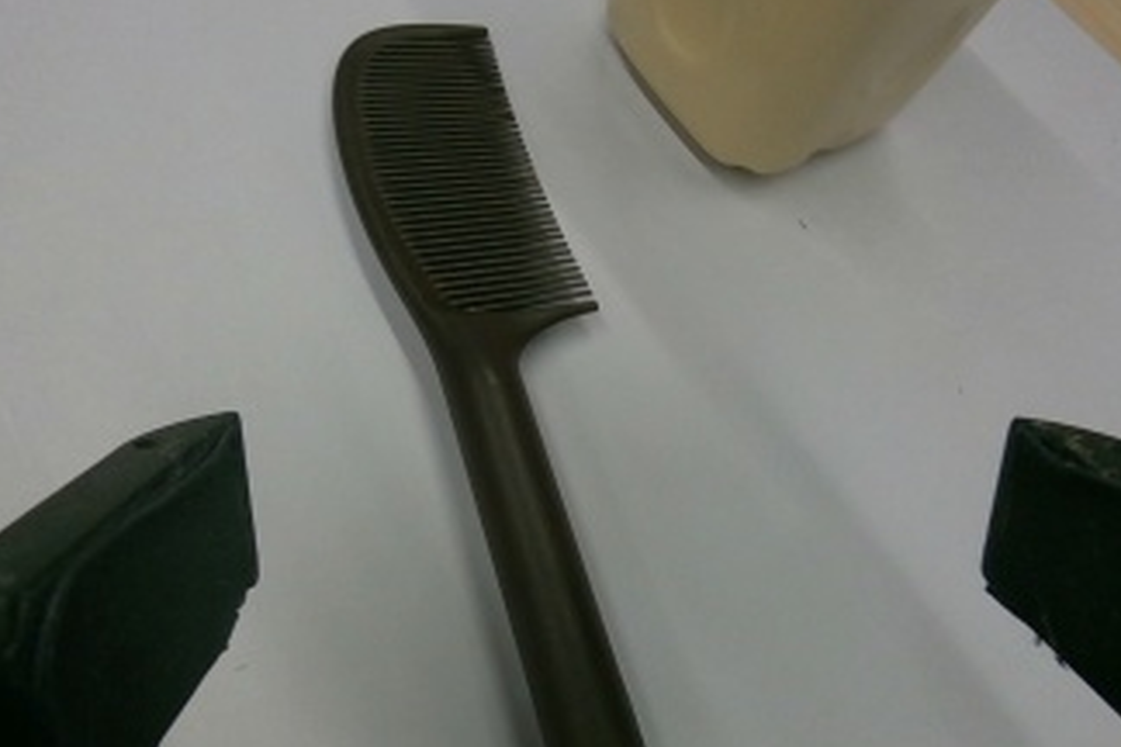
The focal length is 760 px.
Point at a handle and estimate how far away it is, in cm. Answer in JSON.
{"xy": [582, 700], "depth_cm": 14.5}
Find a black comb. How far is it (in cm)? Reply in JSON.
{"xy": [437, 167], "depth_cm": 20.1}
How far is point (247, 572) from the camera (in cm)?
8.2
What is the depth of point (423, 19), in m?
0.229
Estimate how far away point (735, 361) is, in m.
0.202
